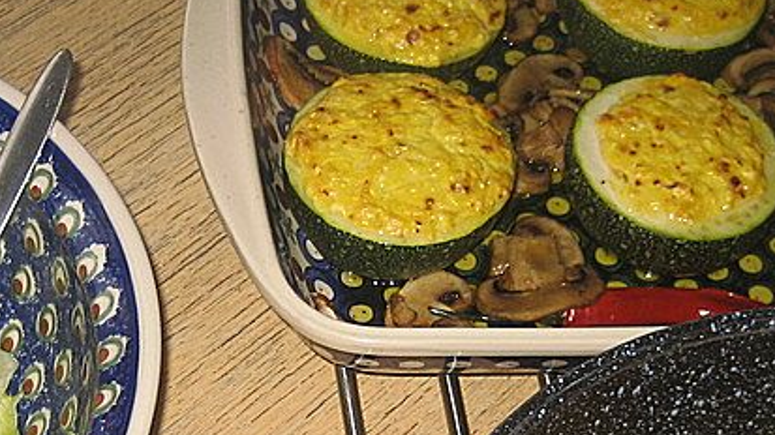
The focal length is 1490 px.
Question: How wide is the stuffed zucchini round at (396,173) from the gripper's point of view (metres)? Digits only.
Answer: 0.074

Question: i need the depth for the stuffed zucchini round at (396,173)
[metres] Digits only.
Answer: 0.478

